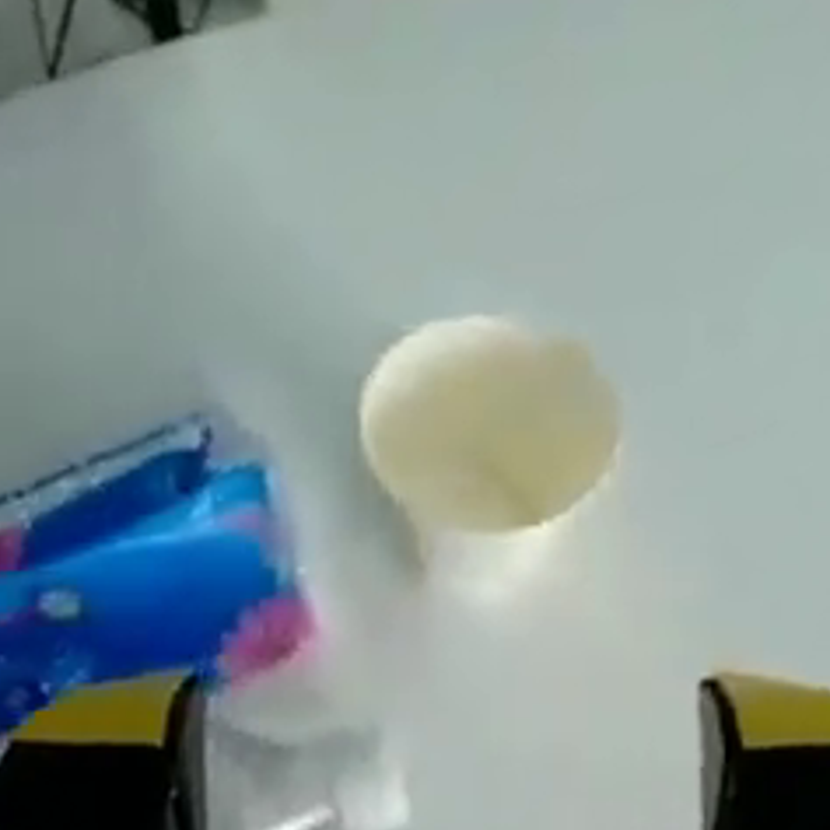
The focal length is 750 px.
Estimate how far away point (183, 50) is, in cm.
46.2
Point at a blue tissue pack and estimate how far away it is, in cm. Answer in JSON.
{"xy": [106, 604], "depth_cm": 22.1}
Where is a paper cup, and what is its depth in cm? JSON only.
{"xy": [492, 425], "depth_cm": 23.0}
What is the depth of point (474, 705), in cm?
22.8
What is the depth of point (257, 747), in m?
0.186
